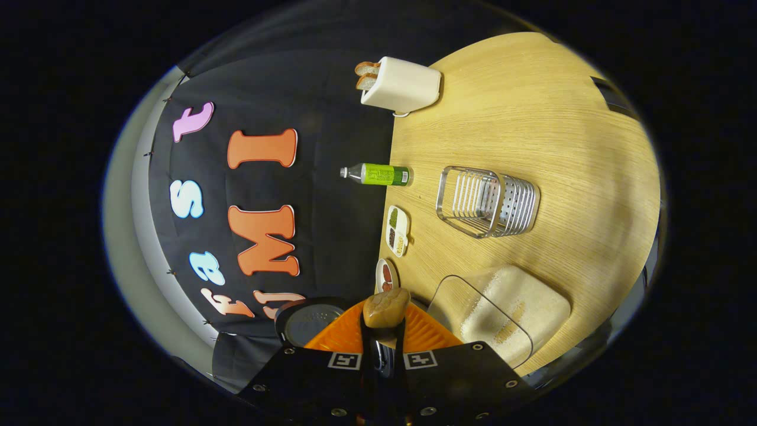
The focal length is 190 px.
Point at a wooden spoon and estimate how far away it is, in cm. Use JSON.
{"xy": [385, 308], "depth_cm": 9.9}
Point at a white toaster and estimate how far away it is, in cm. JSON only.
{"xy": [402, 86], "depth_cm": 32.4}
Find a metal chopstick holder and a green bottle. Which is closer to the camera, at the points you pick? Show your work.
Metal chopstick holder: pixel (488, 200), depth ≈ 24.8 cm
Green bottle: pixel (378, 174), depth ≈ 51.2 cm
Compare the depths: 24.8 < 51.2
Closer to the camera: metal chopstick holder
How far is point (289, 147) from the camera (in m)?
0.64
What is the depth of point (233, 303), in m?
0.76
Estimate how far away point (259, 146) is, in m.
0.60
